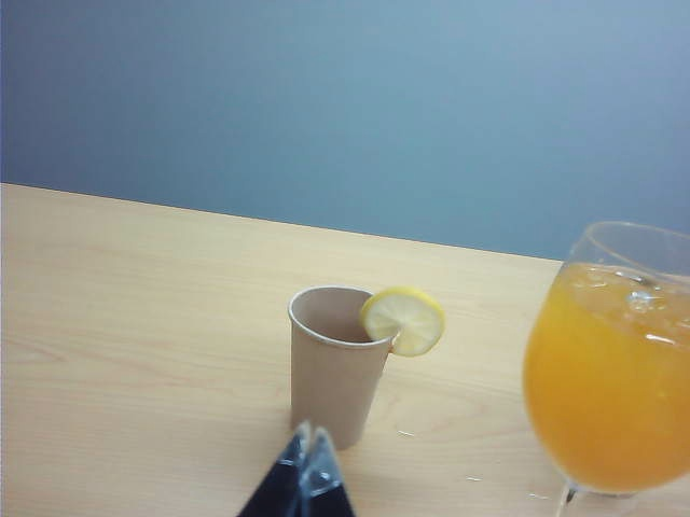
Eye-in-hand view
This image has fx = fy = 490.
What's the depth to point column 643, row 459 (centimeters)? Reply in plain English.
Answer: Roughly 17.1 cm from the viewpoint.
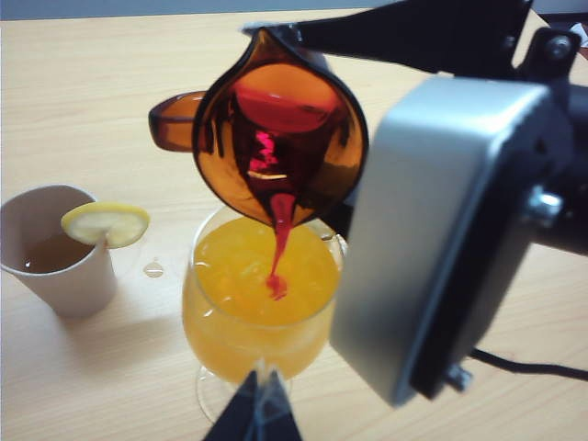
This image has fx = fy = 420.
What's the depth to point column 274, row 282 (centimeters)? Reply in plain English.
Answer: Roughly 18.1 cm from the viewpoint.
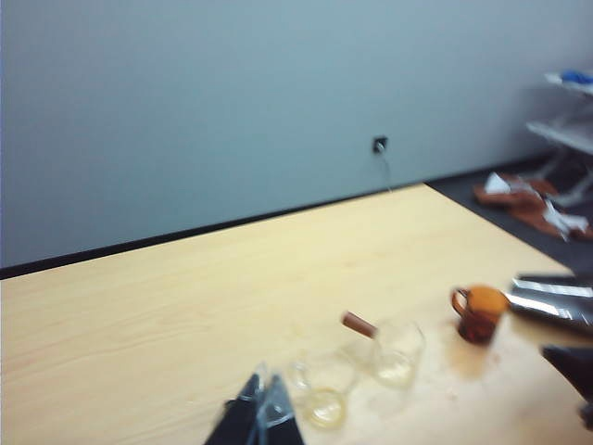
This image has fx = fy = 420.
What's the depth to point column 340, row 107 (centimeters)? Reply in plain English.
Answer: Roughly 216.1 cm from the viewpoint.
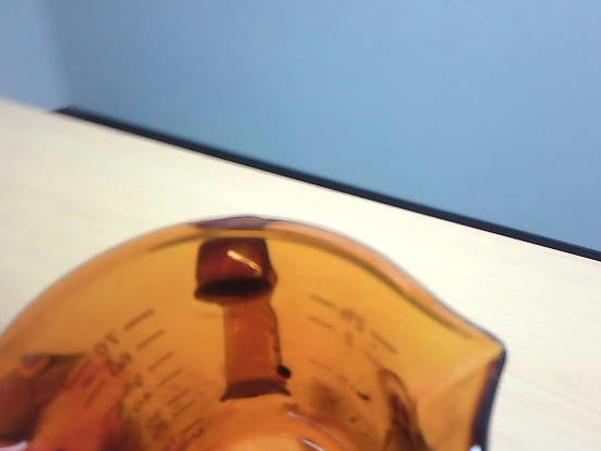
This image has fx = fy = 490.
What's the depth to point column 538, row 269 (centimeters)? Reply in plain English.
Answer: Roughly 54.0 cm from the viewpoint.
